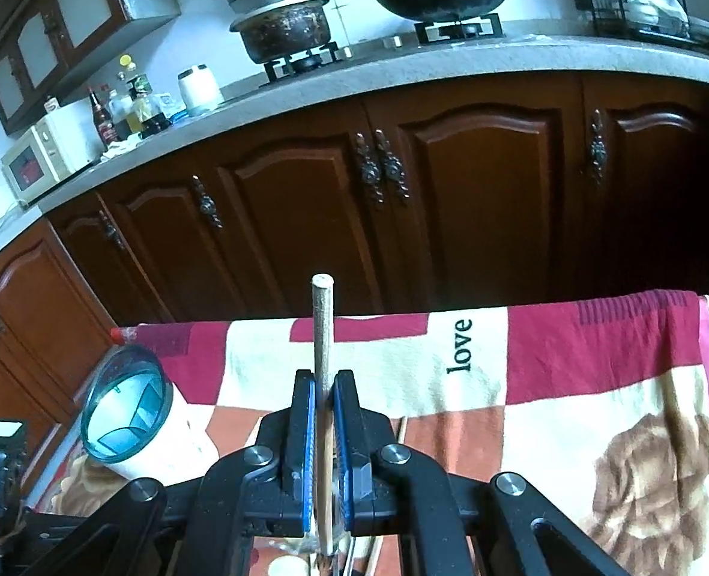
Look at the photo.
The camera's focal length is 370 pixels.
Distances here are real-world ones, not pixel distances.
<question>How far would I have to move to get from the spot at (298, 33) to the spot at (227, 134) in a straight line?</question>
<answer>Somewhere around 29.1 centimetres.</answer>
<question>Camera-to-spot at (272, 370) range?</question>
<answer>Roughly 42.3 centimetres from the viewpoint.</answer>
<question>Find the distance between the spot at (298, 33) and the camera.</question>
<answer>About 68.1 centimetres.</answer>
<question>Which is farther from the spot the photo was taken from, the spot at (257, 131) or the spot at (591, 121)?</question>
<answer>The spot at (257, 131) is farther.</answer>
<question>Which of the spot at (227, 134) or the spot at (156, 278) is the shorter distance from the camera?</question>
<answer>The spot at (227, 134), I think.</answer>
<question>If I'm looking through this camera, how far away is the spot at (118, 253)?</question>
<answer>Depth: 99.3 centimetres.</answer>
